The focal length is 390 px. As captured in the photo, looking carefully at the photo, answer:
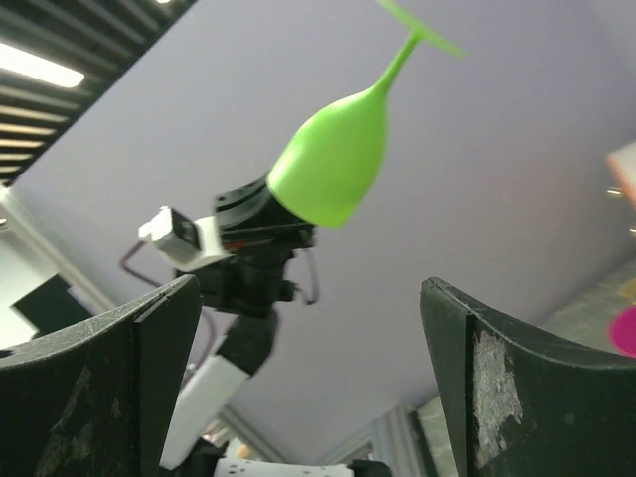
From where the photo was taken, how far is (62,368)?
0.224 feet

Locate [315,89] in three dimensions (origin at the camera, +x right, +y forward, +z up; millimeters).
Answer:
(-18, 710, 265)

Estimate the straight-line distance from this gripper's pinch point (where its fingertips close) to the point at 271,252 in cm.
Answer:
27.6

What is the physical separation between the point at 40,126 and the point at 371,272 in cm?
357.1

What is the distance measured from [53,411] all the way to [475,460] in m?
0.094

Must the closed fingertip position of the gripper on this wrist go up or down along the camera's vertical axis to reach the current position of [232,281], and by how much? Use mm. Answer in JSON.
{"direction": "down", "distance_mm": 36}

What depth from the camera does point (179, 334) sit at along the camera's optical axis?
126 millimetres

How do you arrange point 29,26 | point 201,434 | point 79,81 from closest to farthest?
point 201,434
point 29,26
point 79,81

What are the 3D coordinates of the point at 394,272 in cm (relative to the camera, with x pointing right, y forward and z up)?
(13.6, 77.8, -7.4)

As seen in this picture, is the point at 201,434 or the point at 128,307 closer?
the point at 128,307

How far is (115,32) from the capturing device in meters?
2.871

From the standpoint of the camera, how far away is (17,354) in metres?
0.073

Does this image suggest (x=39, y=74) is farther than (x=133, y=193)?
Yes

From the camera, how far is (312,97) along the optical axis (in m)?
0.714

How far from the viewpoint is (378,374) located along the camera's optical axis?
32.75 inches

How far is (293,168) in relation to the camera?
32.2 cm

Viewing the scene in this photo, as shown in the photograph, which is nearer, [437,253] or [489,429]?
[489,429]

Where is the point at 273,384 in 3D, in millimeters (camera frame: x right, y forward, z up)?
(-112, 842, -321)

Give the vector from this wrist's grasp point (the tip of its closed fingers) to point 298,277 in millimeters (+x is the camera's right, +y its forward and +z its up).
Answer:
(-51, 633, -67)

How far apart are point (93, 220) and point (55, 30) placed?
2469 mm

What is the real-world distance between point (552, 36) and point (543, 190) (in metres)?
0.269

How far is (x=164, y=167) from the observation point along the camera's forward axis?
74.9cm

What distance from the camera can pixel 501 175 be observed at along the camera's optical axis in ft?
2.394

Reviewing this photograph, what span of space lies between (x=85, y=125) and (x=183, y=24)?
267 mm

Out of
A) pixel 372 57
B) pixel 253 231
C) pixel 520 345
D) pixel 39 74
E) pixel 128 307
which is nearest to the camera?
pixel 520 345

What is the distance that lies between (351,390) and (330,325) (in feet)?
0.521

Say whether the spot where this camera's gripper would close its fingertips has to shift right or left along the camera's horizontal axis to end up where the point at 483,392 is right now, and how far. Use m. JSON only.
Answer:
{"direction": "right", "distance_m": 0.041}
